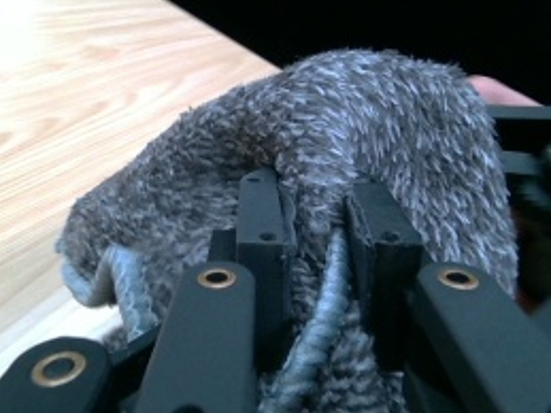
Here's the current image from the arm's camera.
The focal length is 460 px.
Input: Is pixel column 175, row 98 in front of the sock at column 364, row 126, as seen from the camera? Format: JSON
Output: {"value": false}
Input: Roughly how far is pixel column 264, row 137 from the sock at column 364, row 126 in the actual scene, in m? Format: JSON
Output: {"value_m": 0.024}
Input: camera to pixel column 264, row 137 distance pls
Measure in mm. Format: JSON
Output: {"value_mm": 108}
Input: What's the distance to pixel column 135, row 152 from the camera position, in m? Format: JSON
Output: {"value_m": 0.323}
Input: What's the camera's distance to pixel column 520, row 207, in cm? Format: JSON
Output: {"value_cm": 16.6}
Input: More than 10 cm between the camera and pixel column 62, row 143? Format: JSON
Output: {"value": true}
